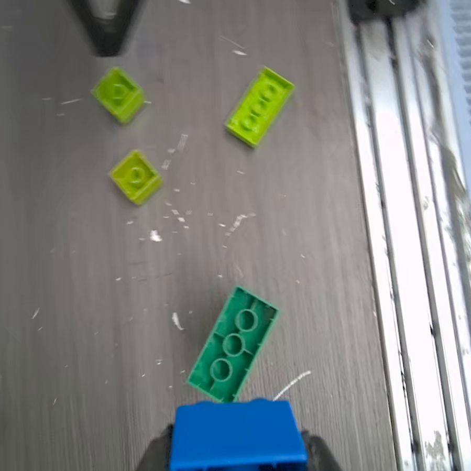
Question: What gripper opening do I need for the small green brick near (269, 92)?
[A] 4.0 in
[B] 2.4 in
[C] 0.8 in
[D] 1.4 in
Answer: [D] 1.4 in

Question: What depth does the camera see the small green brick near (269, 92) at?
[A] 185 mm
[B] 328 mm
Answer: [B] 328 mm

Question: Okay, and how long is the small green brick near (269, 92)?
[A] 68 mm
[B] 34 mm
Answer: [A] 68 mm

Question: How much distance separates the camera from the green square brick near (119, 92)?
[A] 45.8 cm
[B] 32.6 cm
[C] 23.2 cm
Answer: [B] 32.6 cm

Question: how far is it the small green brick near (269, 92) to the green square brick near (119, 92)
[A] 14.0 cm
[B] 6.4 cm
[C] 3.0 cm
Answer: [A] 14.0 cm

